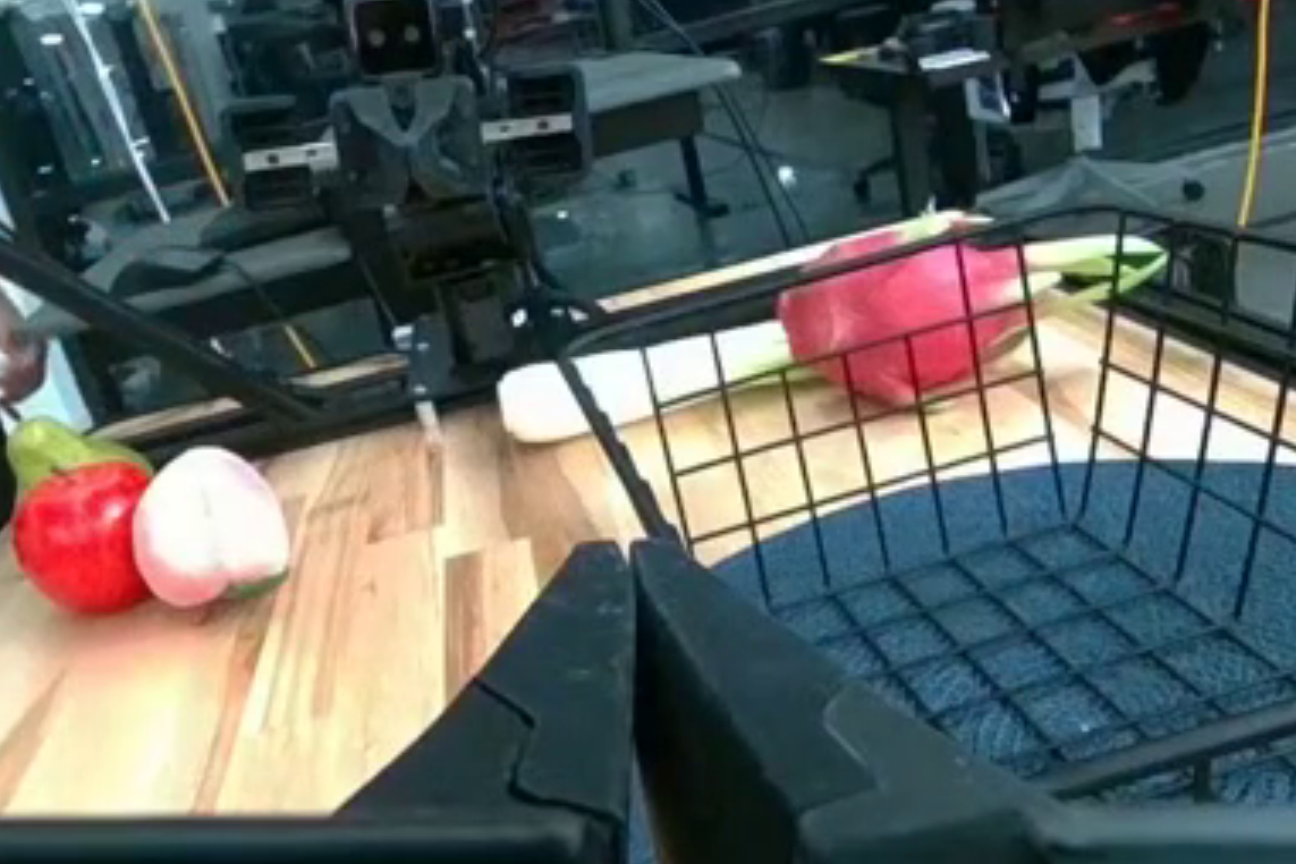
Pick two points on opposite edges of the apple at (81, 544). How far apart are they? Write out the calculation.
Actual size ≈ 7.2 cm
Edges: (81, 471), (81, 610)
Size in pixels = 610 − 471 = 139 px
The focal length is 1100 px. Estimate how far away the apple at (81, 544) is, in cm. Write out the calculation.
Depth = focal length × actual size ÷ size in pixels = 1100 × 7.2 ÷ 139 = 57.0 cm
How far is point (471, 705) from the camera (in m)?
0.071
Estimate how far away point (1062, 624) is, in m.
0.388
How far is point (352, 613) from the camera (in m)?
0.522
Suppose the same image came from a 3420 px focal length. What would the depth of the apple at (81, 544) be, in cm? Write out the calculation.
Depth = focal length × actual size ÷ size in pixels = 3420 × 7.2 ÷ 139 = 177.2 cm
